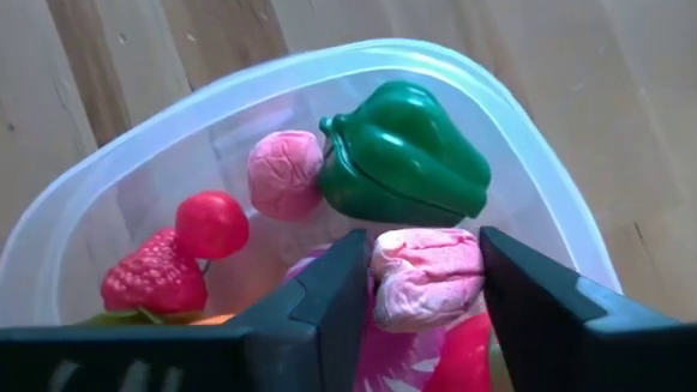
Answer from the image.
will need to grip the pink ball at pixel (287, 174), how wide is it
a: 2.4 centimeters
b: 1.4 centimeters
a
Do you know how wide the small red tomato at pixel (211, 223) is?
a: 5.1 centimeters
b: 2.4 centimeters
b
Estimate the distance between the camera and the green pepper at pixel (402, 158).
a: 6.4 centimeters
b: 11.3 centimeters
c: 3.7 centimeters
b
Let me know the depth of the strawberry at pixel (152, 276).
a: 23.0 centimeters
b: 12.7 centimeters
b
